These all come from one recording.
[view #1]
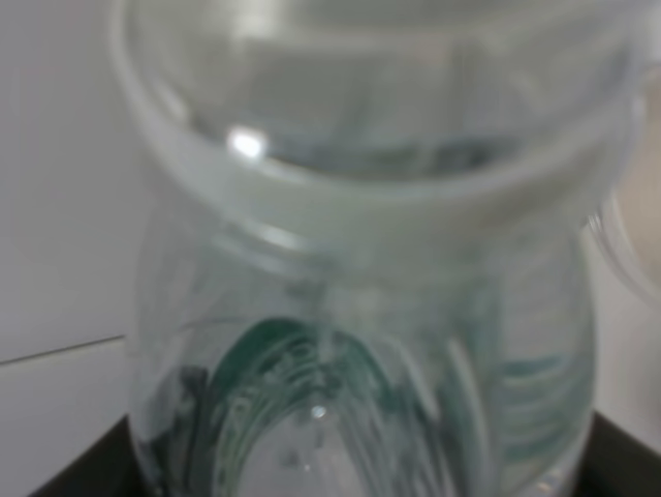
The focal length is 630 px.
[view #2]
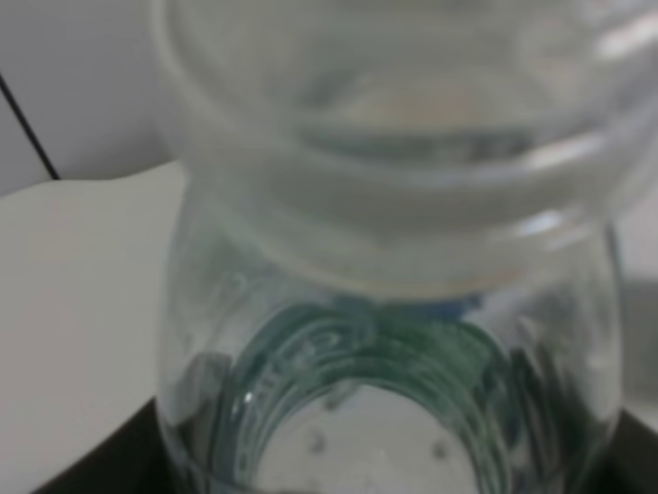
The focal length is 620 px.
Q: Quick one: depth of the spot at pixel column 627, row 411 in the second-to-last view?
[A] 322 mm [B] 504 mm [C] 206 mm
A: [A] 322 mm
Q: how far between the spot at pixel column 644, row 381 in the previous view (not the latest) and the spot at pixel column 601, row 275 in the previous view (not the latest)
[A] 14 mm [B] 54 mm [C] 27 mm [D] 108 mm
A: [B] 54 mm
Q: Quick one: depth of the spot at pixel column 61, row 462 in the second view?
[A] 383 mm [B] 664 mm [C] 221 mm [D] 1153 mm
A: [C] 221 mm
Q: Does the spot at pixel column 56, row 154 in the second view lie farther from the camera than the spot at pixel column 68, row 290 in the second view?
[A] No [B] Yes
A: [B] Yes
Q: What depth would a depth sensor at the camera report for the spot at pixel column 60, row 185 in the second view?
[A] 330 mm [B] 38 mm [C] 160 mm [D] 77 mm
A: [A] 330 mm
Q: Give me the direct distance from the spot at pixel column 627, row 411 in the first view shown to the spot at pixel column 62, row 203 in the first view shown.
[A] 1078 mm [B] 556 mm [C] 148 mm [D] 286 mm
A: [D] 286 mm
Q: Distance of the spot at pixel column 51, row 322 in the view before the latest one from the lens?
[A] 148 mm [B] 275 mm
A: [B] 275 mm
